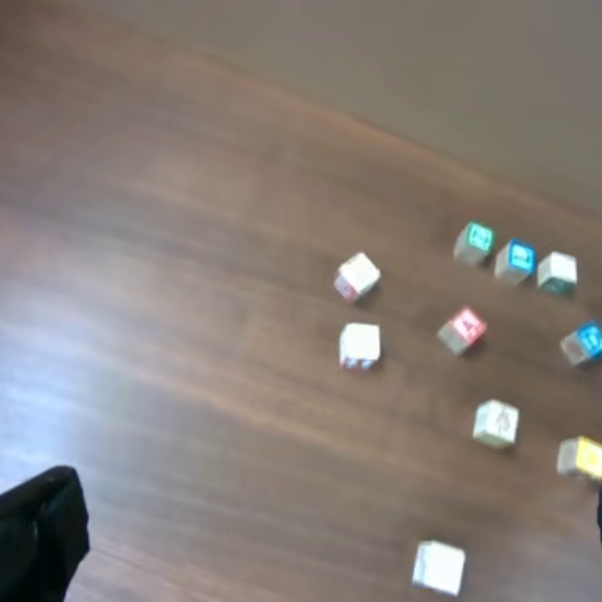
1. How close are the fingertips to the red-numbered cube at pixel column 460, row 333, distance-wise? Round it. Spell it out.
Forty-four centimetres.
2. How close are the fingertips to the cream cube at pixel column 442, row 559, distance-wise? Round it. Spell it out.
Thirty-eight centimetres.
